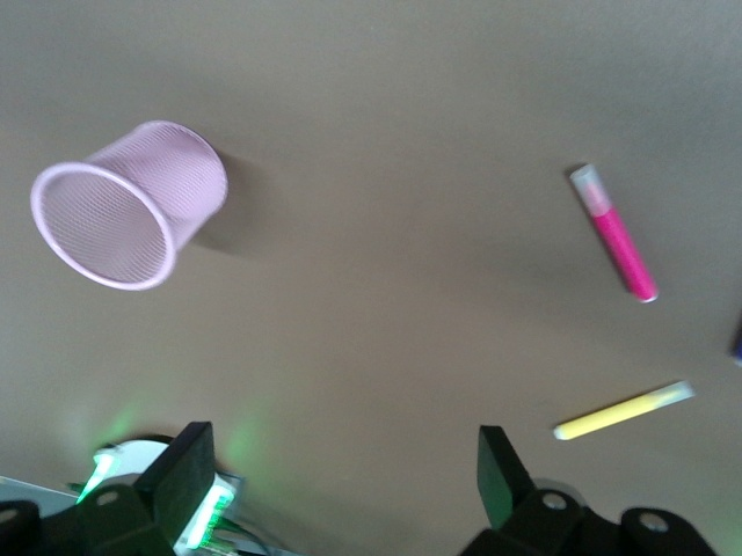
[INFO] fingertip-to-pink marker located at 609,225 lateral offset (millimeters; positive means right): +182
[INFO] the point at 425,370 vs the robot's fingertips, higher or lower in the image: higher
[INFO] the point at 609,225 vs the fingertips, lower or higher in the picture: higher
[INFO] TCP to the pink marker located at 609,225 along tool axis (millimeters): 172
